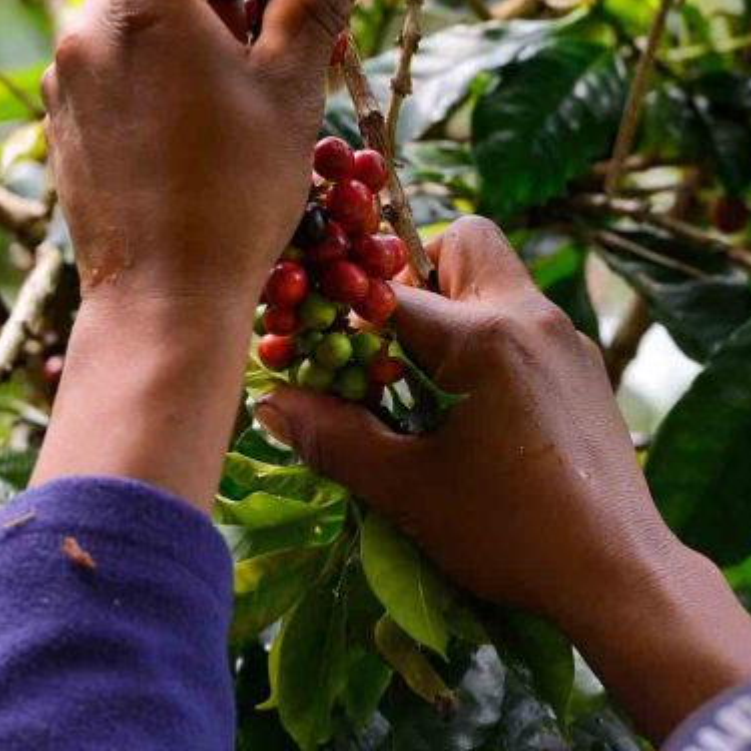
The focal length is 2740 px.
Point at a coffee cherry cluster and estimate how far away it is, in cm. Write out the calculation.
Pixel: (335, 285)
Edge pixels: (325, 389), (349, 145)
Apparent size = √((349 − 325)² + (389 − 145)²) = 245 px
True size ≈ 8.3 cm
Distance = focal length × true size ÷ apparent size = 2740 × 8.3 ÷ 245 = 92.8 cm
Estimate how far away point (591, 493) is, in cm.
93.6
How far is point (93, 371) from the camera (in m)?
0.880
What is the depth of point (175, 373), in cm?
86.9
